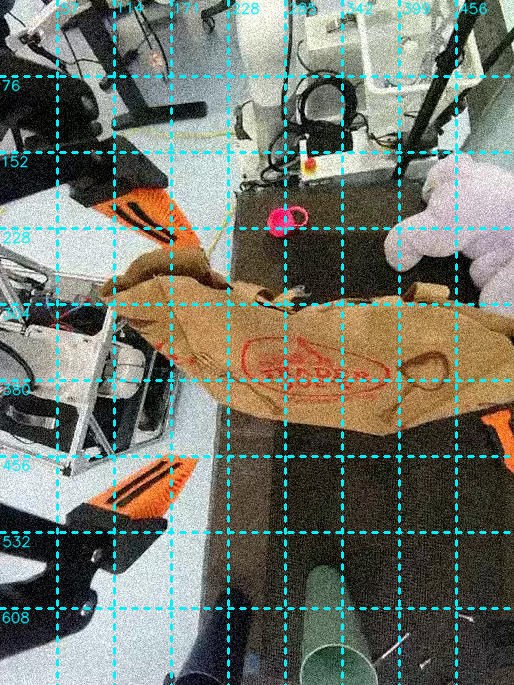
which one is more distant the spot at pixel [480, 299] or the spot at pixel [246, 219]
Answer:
The spot at pixel [246, 219], it's more distant.
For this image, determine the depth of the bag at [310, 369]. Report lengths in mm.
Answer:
Around 343 mm.
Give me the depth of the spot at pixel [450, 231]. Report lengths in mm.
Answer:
Around 396 mm.
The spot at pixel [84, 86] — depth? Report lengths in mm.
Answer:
Maybe 96 mm.
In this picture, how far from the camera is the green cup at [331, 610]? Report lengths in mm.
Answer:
Its depth is about 343 mm.
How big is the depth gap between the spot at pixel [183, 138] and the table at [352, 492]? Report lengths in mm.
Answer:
960 mm behind.
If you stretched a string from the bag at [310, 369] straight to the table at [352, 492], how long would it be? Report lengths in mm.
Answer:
Straight line: 280 mm.
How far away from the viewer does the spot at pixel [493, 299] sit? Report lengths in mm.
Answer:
Its depth is about 375 mm.
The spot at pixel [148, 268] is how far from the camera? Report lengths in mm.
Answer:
Estimated at 235 mm.
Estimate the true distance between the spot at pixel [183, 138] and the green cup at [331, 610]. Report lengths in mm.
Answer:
Straight line: 1949 mm.
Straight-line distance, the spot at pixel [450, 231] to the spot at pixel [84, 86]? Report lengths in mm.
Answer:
497 mm or so.
